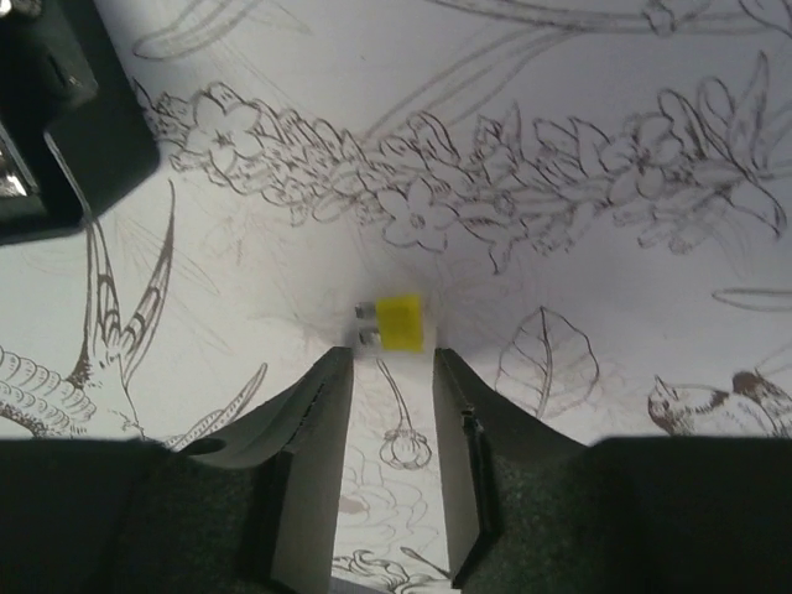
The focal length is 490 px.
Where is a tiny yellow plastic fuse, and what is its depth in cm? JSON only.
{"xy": [400, 314], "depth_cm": 14.4}
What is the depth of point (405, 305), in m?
0.142
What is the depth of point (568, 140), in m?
0.116
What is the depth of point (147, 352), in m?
0.156
